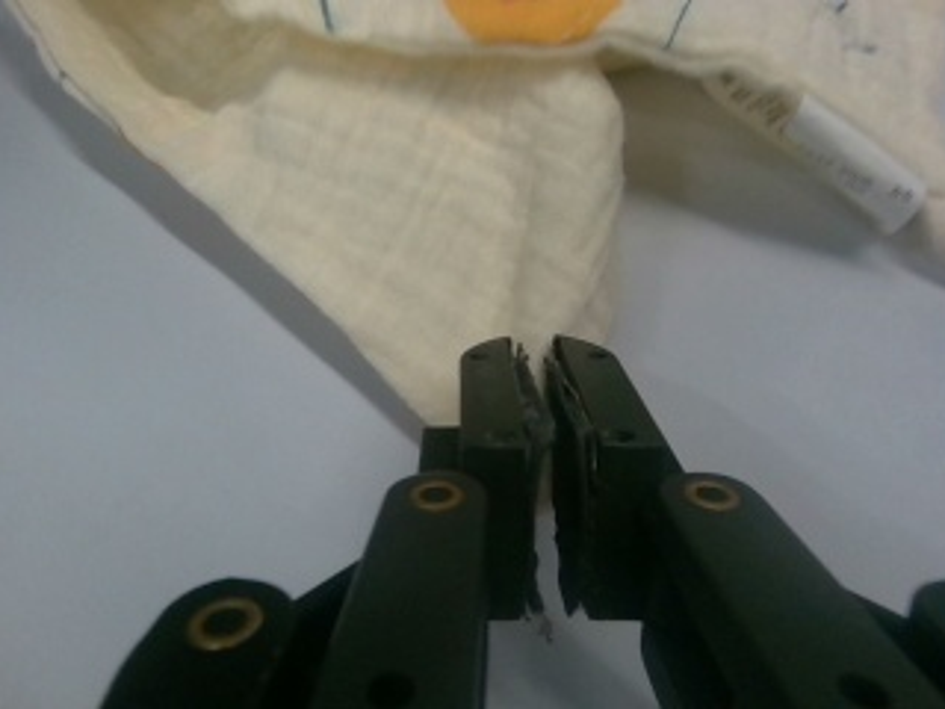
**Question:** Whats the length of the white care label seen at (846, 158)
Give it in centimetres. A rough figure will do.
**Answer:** approx. 4 centimetres

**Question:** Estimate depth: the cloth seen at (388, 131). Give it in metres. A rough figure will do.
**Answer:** approx. 0.15 metres

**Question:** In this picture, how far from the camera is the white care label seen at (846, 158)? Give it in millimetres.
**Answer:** approx. 116 millimetres

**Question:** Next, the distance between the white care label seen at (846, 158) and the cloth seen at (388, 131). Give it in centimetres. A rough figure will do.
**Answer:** approx. 9 centimetres

